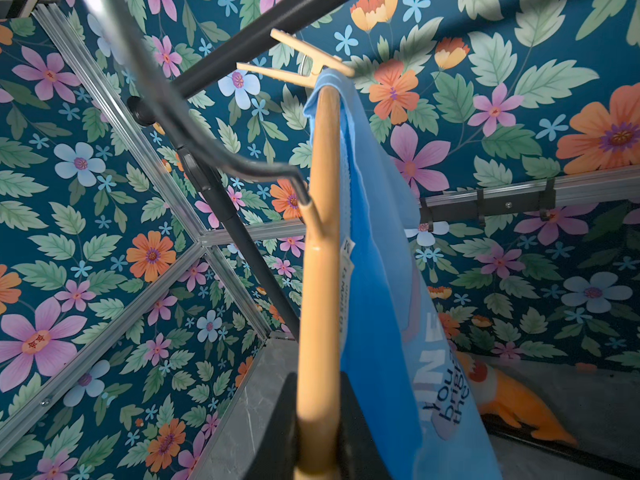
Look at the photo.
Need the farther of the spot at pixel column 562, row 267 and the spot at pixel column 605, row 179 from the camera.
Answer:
spot at pixel column 562, row 267
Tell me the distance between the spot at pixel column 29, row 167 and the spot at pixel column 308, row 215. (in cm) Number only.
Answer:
68.5
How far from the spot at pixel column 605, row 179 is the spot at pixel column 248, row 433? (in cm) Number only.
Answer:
84.6
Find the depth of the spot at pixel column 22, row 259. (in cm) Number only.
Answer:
46.5
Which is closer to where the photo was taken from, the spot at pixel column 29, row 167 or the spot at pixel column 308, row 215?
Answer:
spot at pixel column 308, row 215
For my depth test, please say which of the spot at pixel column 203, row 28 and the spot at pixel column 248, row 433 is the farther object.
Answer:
spot at pixel column 248, row 433
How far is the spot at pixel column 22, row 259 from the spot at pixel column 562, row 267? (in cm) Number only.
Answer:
93.1
